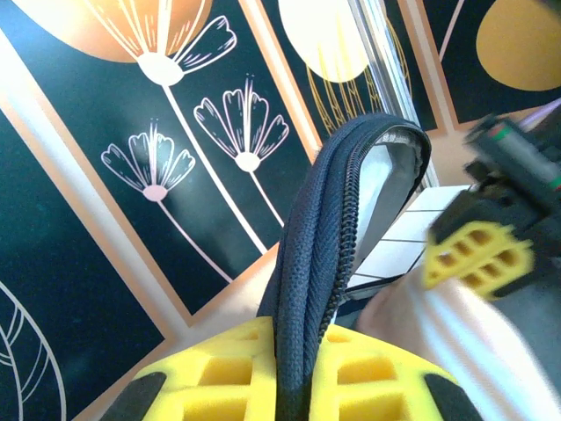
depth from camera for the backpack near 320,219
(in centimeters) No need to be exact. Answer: Around 7 cm.
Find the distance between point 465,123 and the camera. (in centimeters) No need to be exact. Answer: Somewhere near 68 cm.
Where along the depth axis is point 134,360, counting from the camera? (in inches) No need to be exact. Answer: It's roughly 16 in from the lens.
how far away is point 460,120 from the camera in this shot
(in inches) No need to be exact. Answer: Its depth is about 27 in.
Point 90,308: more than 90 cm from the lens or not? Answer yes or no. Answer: No
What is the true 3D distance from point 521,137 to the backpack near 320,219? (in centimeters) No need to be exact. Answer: Looks like 15 cm.
